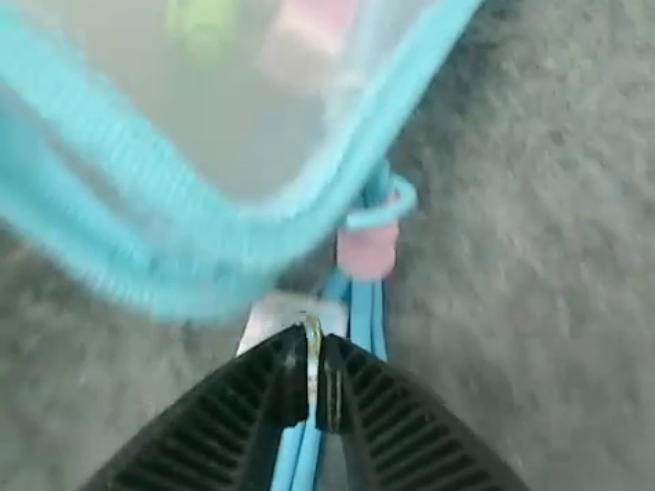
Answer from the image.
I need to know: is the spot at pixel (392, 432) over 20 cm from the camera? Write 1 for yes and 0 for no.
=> 0
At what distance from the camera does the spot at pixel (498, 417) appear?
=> Approximately 18.3 cm.
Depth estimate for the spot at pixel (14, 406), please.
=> Approximately 16.5 cm.
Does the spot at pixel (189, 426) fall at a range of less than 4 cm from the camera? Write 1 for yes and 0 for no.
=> 0
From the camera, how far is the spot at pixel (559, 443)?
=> Approximately 18.3 cm.
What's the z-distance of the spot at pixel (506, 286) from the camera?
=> Approximately 19.2 cm.
